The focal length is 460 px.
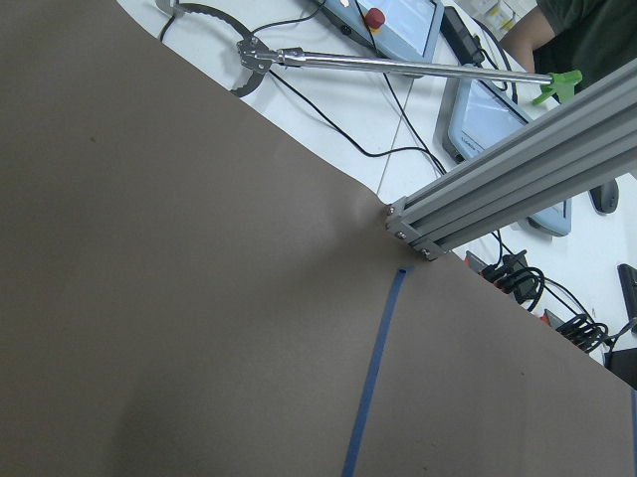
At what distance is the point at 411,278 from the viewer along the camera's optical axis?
17.80 inches

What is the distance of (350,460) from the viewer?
1.137ft

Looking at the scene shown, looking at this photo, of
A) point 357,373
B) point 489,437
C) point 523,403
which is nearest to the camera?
point 357,373

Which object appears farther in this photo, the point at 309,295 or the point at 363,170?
the point at 363,170

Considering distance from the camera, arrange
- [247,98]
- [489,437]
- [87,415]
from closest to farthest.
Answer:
[87,415] < [489,437] < [247,98]

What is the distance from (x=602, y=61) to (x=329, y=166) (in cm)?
112.9

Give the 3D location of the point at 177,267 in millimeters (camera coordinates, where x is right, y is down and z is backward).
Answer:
(-100, 19, -329)

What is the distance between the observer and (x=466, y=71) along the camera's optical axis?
742mm

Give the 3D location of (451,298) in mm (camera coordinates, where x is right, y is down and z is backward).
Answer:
(135, 59, -473)

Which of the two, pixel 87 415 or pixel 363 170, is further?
pixel 363 170

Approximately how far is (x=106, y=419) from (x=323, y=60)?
49.5 centimetres

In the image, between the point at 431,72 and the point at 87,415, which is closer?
the point at 87,415

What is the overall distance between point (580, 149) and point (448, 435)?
0.261m

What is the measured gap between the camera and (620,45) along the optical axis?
1.166 meters

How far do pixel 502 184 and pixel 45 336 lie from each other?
1.090ft

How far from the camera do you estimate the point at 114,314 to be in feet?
0.970

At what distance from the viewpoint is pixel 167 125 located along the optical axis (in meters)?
0.364

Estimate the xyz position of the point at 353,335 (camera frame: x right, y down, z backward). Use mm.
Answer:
(29, 80, -391)

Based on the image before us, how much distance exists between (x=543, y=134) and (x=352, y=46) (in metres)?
0.460

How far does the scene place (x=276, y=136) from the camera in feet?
1.382

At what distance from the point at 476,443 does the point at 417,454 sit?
76 millimetres

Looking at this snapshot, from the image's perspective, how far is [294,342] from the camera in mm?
358

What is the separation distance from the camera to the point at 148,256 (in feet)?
1.052
